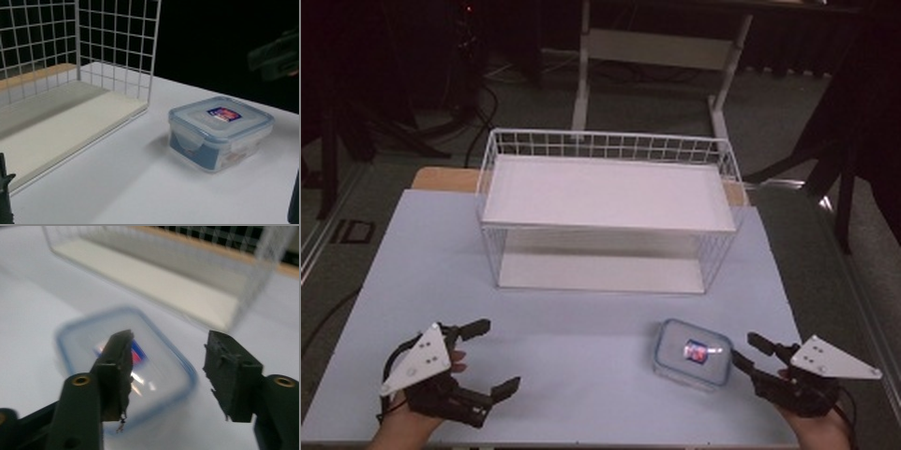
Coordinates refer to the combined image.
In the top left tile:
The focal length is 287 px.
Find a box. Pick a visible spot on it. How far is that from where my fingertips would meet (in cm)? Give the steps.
Where the fingertips would meet: pixel (146, 174), depth ≈ 11.4 cm
Box: pixel (219, 132), depth ≈ 32.5 cm
Ahead = object depth - fingertip depth = 32.5 - 11.4 = 21.1 cm
Right of the fingertips ≈ 10.0 cm
Down from the fingertips ≈ -3.4 cm
Total distance = √(ahead² + right² + down²) = √(21.1² + 10.0² + (-3.4)²) = 23.6 cm
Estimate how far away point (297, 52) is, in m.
0.37
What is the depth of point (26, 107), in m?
0.43
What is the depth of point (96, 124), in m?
0.40
